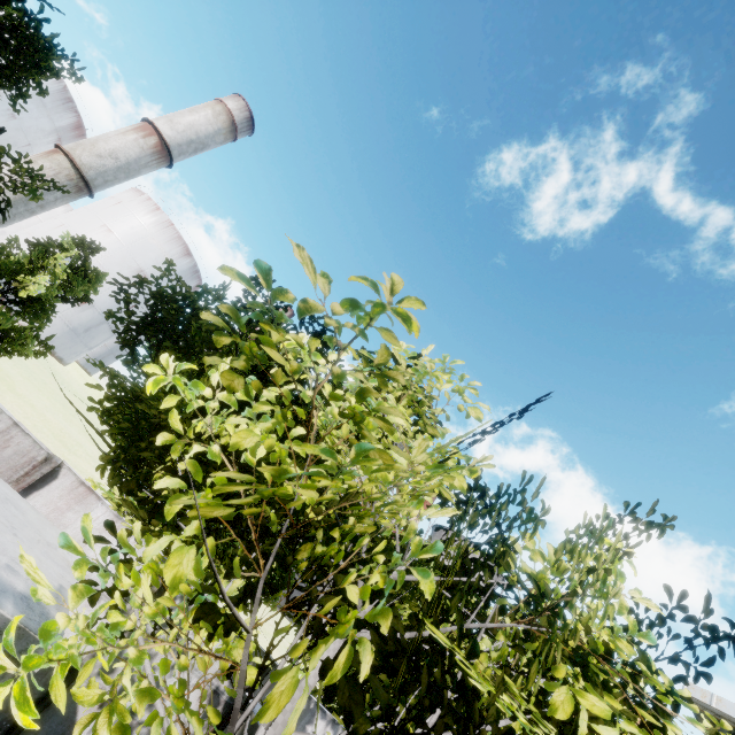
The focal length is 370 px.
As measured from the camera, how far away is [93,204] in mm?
78562

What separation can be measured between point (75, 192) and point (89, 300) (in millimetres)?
41857

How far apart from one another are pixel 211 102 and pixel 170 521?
64899 millimetres

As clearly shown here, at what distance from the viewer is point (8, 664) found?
1.27 metres

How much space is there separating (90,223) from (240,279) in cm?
9651

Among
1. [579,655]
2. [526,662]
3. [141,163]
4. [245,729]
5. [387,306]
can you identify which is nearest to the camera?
[387,306]

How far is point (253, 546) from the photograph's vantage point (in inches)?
185

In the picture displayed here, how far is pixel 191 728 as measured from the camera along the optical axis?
679 cm

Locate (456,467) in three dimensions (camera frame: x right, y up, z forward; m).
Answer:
(0.40, -0.46, 1.66)

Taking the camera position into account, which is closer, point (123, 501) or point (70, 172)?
point (123, 501)

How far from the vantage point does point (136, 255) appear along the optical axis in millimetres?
77562

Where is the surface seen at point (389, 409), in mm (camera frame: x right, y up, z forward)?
(102, -190, 1669)

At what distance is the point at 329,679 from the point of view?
1.56 meters

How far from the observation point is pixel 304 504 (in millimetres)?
2906

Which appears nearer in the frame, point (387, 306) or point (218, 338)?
point (387, 306)

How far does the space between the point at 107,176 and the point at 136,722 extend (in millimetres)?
55906

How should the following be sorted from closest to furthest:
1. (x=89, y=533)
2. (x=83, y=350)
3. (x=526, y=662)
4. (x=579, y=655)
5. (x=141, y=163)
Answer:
(x=89, y=533)
(x=579, y=655)
(x=526, y=662)
(x=141, y=163)
(x=83, y=350)

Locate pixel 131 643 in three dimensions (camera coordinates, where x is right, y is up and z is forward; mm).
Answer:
(-1603, -1876, 2496)

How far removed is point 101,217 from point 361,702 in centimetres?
9759

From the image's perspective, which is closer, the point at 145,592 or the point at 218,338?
the point at 218,338

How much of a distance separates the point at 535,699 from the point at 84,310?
303ft

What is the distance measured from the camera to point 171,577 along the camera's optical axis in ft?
5.99

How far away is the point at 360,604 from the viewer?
13.2 ft
